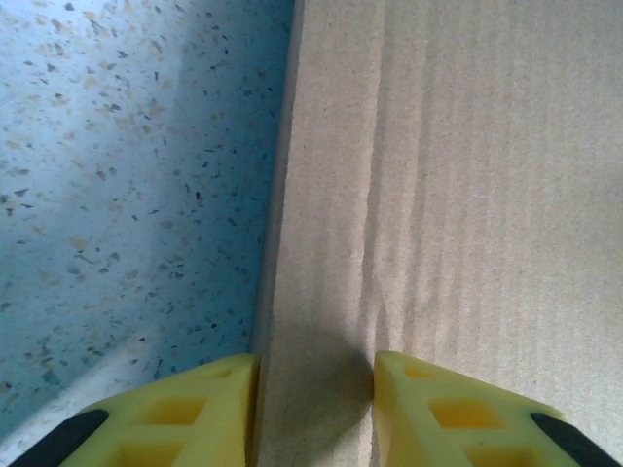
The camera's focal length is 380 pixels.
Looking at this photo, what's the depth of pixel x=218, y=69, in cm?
12.7 cm

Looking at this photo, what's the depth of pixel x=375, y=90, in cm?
10.8 cm

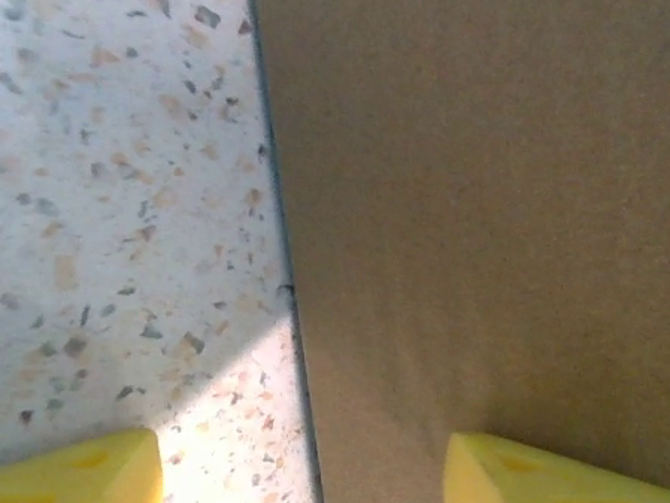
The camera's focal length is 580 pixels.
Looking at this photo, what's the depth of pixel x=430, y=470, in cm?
10.3 cm

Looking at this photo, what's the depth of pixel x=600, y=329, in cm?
7.8 cm

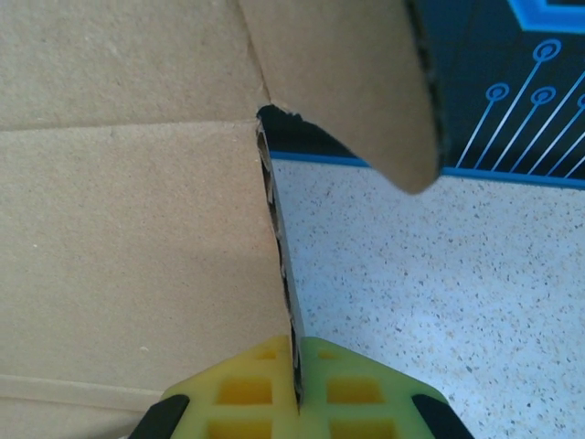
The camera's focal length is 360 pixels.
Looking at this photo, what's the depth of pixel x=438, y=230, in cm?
33.0 cm

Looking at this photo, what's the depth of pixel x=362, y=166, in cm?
37.6 cm

